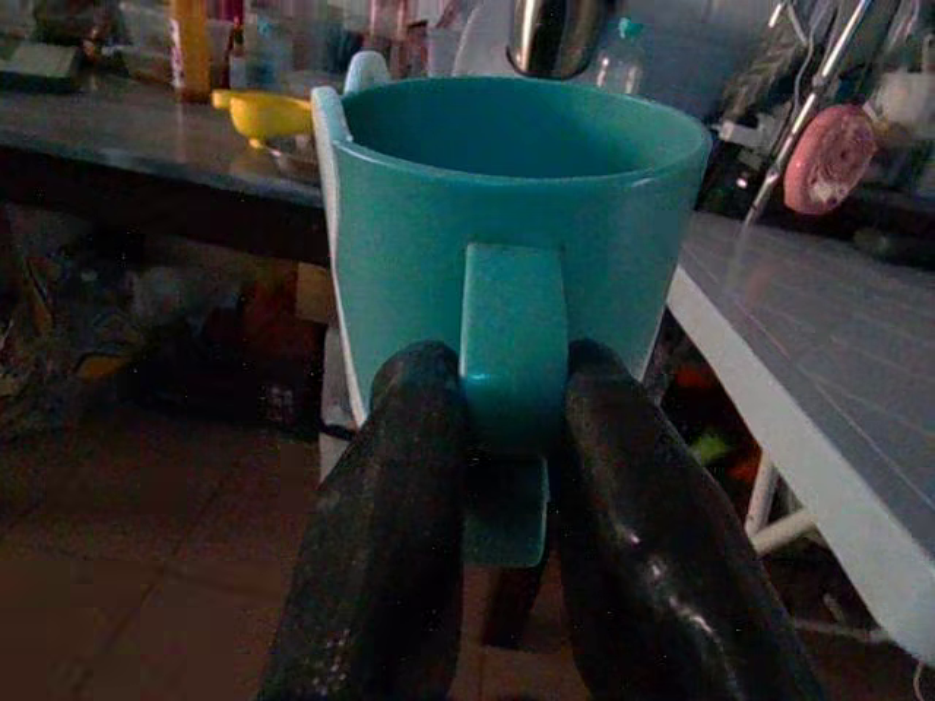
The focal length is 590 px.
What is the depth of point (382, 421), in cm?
7.1
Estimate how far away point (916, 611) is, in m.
0.26
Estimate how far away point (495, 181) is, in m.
0.09
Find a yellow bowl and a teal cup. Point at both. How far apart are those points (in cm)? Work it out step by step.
Yellow bowl: pixel (260, 116), depth ≈ 69.2 cm
Teal cup: pixel (507, 212), depth ≈ 9.0 cm
Difference across the image ≈ 34.7 cm
Depth difference = 69.2 − 9.0 = 60.2 cm
Total distance = √(difference across the image² + depth difference²) = √(34.7² + 60.2²) = 69.5 cm
